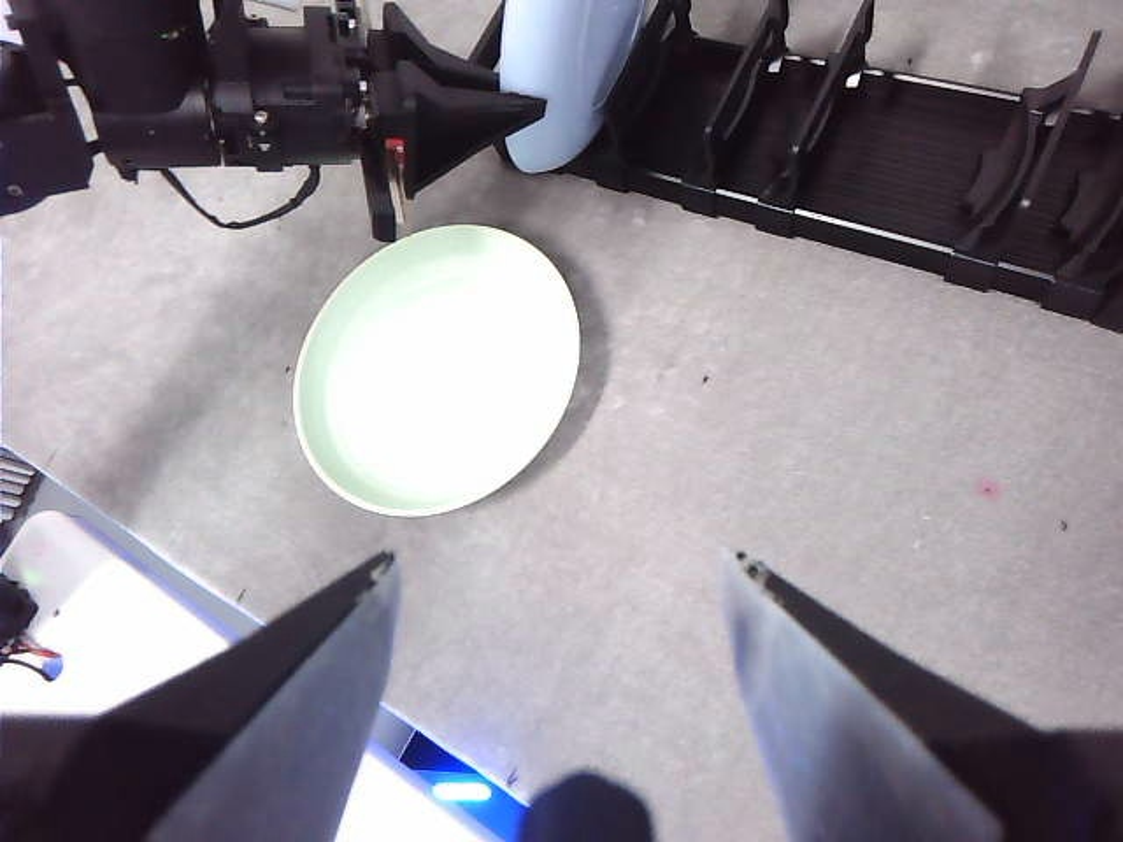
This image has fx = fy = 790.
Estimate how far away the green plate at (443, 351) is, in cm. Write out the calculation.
Real span ~ 19.7 cm
Opposite edges: (325, 481), (548, 259)
Span in the image = sqrt((548 - 325)**2 + (481 - 259)**2) = 315 px
Depth = focal length * real span / span in the image = 790 * 19.7 / 315 = 49.4 cm
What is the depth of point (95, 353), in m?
0.63
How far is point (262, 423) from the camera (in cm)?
55.8
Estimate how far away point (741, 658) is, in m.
0.12
